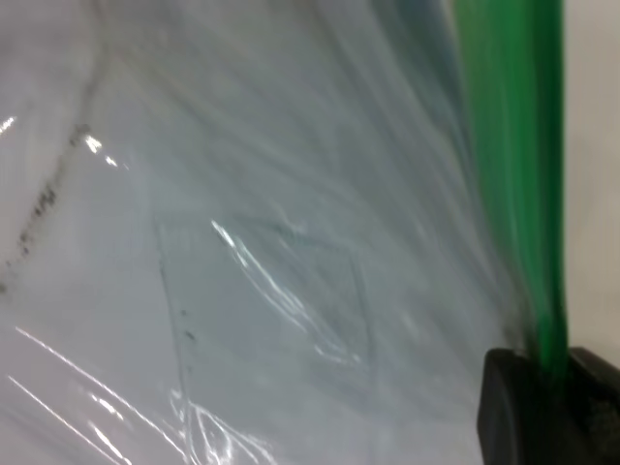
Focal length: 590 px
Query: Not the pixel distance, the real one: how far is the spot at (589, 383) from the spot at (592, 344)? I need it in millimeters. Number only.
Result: 135
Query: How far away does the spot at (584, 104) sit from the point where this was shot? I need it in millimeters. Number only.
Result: 253
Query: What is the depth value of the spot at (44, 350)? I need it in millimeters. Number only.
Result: 230
